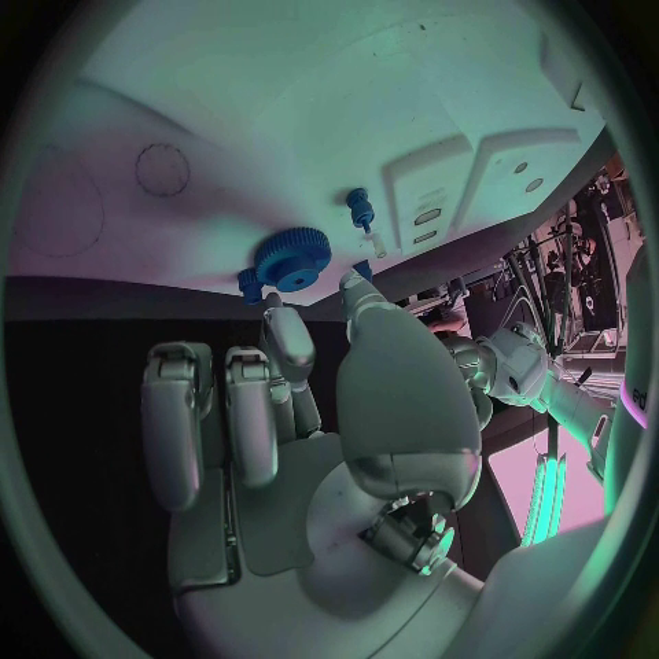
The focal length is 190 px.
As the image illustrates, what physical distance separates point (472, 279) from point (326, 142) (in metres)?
1.402

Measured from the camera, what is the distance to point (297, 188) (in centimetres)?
8.6

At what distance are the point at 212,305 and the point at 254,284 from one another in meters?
0.096

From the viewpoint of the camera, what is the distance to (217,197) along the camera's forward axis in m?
0.071

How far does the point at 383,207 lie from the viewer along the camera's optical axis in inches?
4.68

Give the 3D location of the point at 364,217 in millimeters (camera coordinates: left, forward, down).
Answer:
(-23, 100, -52)

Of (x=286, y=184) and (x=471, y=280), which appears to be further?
(x=471, y=280)

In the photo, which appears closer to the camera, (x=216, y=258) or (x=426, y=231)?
(x=216, y=258)

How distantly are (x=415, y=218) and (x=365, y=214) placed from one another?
0.188ft

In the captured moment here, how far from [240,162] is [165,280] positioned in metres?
0.101

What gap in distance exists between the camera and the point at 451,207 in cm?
11.9

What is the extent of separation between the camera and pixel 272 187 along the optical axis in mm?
80

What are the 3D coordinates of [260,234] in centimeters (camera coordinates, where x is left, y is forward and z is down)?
(4.1, 10.9, -4.9)

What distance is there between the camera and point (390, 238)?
0.546ft

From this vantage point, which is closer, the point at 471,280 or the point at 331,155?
the point at 331,155

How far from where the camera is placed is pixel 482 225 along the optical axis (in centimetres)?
17.1

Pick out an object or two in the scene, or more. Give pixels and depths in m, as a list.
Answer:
- toothed blue gear [290, 256]: 0.122 m
- small blue peg [361, 206]: 0.098 m

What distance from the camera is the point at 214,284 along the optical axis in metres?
0.145
